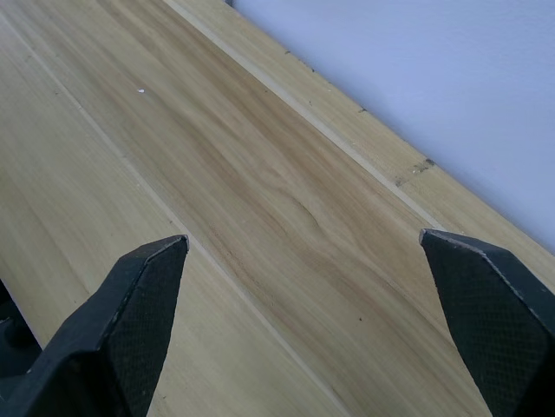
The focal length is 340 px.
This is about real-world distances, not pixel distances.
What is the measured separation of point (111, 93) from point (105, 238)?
0.410ft

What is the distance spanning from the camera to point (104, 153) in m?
0.228

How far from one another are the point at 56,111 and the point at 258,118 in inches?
5.82

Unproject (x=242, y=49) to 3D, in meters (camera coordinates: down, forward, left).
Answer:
(-0.147, 0.304, 0.034)

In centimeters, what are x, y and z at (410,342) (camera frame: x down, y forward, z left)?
(7.6, 19.5, -7.6)

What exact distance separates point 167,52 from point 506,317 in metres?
0.308

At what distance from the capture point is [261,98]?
27.6 centimetres

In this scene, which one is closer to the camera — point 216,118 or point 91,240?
point 91,240

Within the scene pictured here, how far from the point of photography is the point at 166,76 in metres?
0.274

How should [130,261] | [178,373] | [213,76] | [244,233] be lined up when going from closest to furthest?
[130,261] → [178,373] → [244,233] → [213,76]

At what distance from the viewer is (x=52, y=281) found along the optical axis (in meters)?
0.181

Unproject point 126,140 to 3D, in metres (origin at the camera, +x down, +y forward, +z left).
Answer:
(-0.050, 0.236, 0.108)

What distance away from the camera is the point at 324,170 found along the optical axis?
0.248 m

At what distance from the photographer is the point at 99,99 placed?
0.252 meters

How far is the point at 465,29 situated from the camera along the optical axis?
23.4 cm

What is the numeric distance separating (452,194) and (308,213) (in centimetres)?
11.6

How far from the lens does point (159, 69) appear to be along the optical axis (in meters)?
0.278

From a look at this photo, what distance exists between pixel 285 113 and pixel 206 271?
5.65 inches

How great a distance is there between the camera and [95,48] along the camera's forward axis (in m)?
0.280

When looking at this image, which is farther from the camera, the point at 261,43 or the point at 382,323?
the point at 261,43

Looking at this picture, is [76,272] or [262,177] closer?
[76,272]

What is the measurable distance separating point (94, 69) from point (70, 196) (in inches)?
4.79

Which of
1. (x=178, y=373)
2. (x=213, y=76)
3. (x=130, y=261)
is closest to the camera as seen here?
(x=130, y=261)
